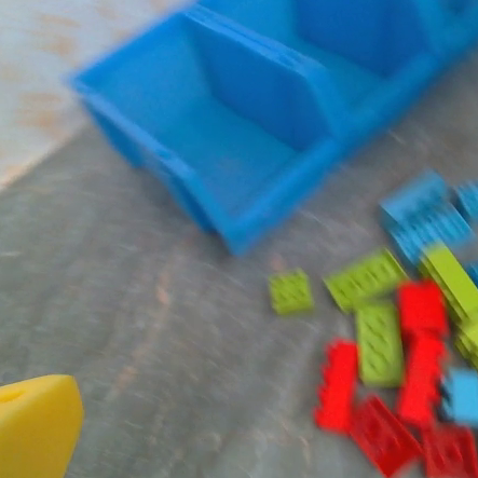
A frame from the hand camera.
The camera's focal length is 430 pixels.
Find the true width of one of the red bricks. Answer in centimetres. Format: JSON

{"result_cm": 3.4}

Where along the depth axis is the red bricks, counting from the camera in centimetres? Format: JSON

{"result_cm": 30.3}

